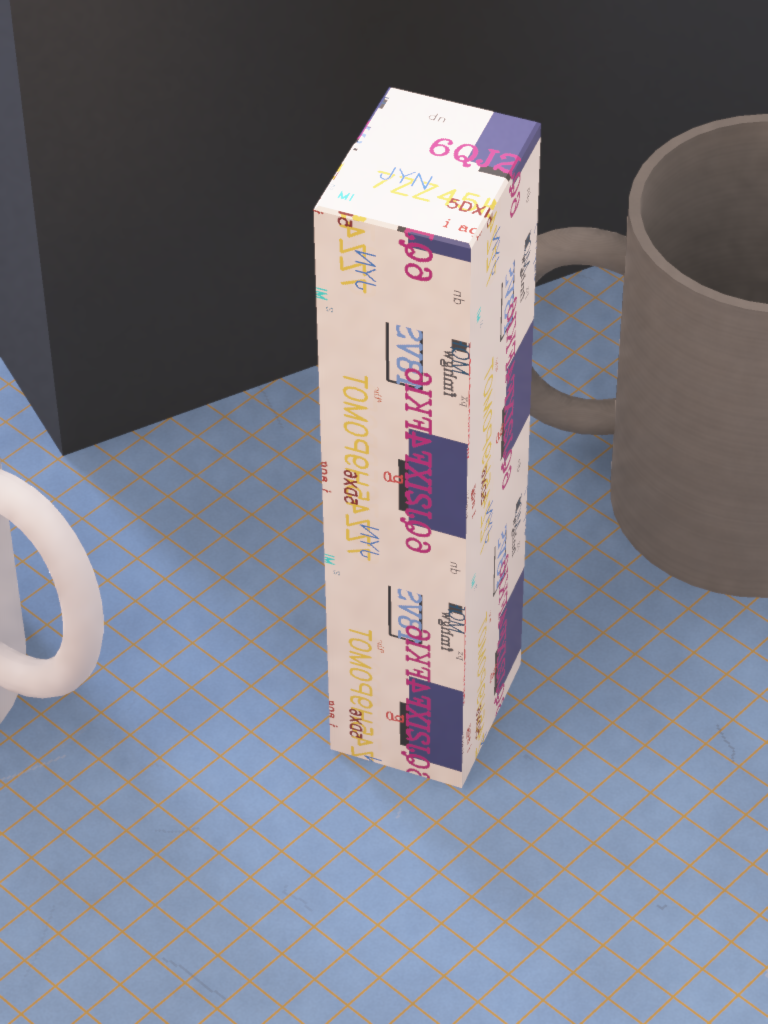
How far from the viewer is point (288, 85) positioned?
82.3cm

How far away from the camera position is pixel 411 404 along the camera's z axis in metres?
0.698

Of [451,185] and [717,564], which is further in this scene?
[717,564]

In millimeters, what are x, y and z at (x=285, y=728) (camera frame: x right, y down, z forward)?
(-26, 57, 805)

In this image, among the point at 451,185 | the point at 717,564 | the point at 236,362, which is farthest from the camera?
the point at 236,362

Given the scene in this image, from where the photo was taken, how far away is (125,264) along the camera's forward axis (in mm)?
838

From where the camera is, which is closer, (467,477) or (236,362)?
(467,477)

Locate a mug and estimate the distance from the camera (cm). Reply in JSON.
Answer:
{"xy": [686, 357], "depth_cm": 78.4}

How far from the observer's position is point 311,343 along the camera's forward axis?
35.20 inches

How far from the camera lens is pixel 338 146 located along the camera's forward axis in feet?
2.779

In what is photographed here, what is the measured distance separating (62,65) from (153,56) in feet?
0.085

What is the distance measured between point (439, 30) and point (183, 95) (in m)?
0.077

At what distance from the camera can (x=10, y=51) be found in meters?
0.776

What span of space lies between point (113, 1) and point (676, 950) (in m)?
0.276

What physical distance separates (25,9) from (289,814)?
21.4 centimetres

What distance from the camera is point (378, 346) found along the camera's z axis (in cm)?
68.9

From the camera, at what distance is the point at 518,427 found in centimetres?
74.4

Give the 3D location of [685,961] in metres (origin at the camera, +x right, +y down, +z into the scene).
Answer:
(0.074, 0.110, 0.753)
